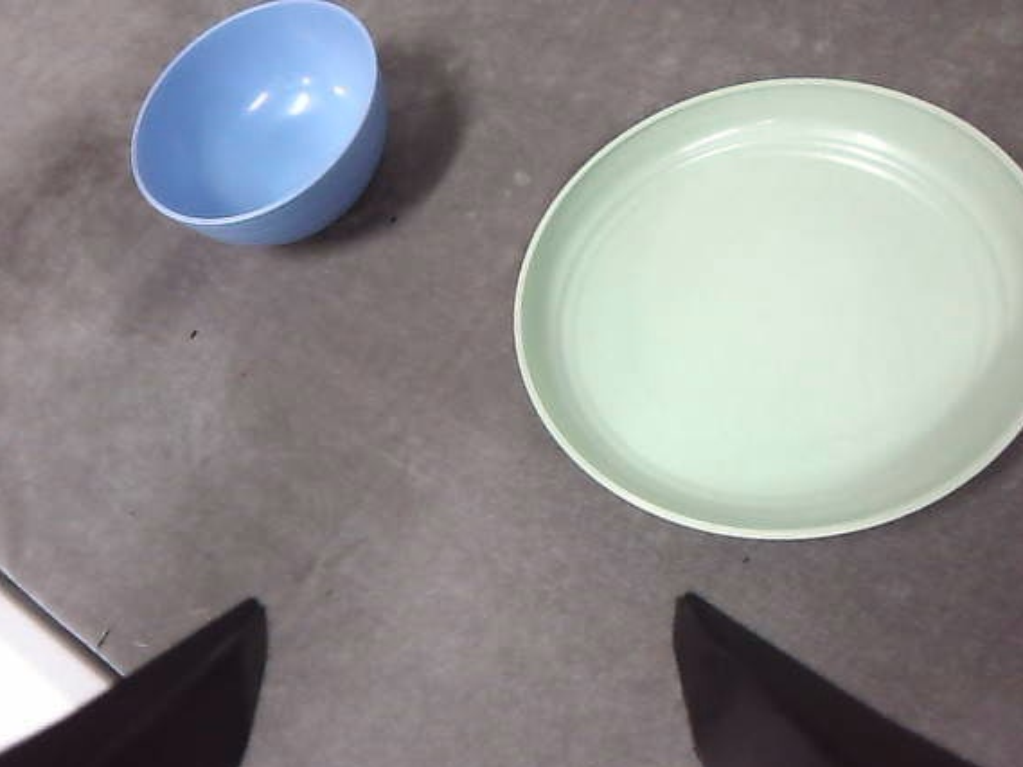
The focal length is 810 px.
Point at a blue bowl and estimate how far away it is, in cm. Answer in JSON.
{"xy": [261, 121], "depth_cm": 44.9}
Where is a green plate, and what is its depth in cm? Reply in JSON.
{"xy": [777, 306], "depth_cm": 33.8}
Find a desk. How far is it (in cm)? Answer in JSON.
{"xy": [385, 521], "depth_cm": 35.7}
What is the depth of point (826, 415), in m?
0.314
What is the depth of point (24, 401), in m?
0.448
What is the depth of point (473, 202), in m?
0.407
